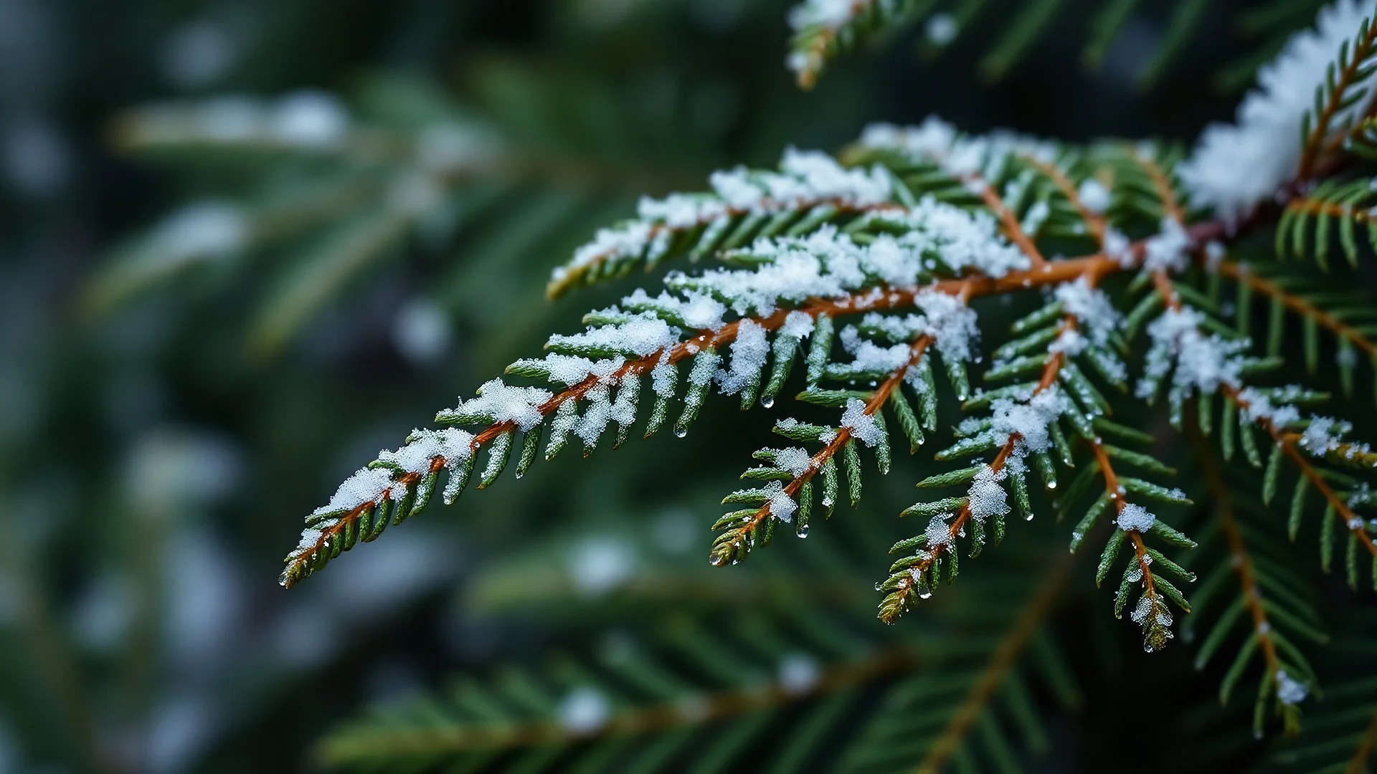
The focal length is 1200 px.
what is distance of the reddish-brown stem at pixel (772, 324) to the camera
Give it in cm. Leave out the unit. Answer: 18.9
